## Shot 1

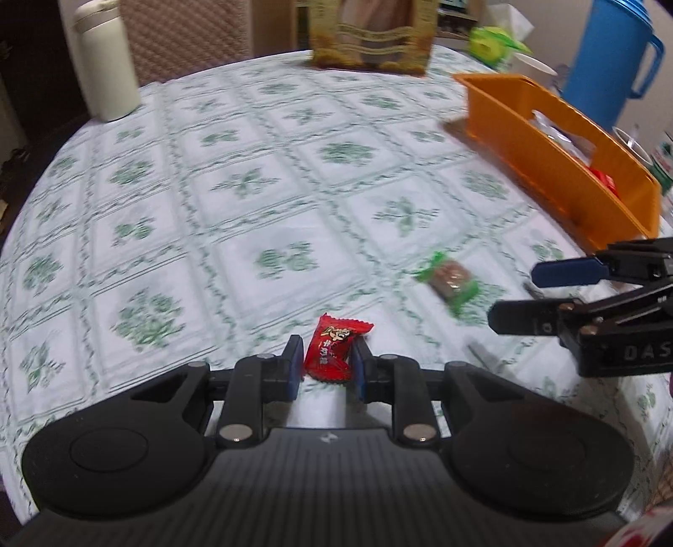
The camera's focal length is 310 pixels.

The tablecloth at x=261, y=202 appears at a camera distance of 9.2 inches.
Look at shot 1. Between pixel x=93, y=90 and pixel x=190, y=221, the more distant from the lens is pixel x=93, y=90.
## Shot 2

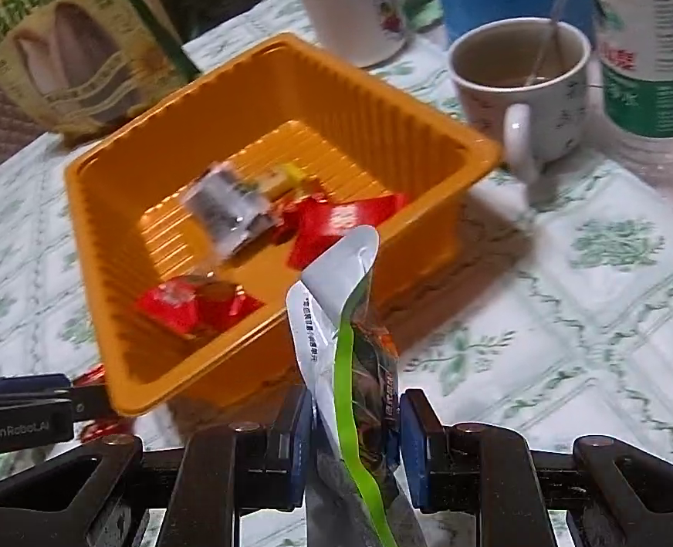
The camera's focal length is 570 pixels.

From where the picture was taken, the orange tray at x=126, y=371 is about 9.9 inches away.
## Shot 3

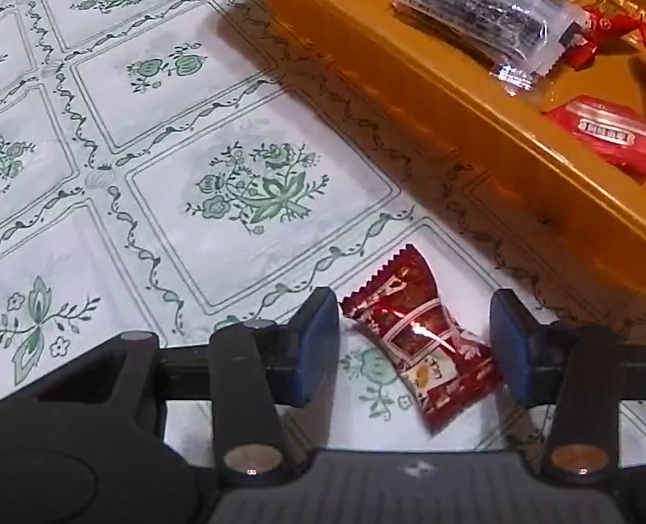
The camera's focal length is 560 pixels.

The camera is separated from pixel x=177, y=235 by 7.9 inches.
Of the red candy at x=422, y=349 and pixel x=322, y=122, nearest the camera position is the red candy at x=422, y=349.
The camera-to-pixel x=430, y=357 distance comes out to 6.3 inches.
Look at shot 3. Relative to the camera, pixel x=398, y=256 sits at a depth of 7.0 inches.
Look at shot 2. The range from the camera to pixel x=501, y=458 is 3.3 inches.
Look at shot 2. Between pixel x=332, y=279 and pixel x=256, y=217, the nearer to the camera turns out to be pixel x=332, y=279.
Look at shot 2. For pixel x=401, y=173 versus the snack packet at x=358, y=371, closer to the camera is the snack packet at x=358, y=371.
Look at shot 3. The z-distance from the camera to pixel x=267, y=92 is 9.1 inches.
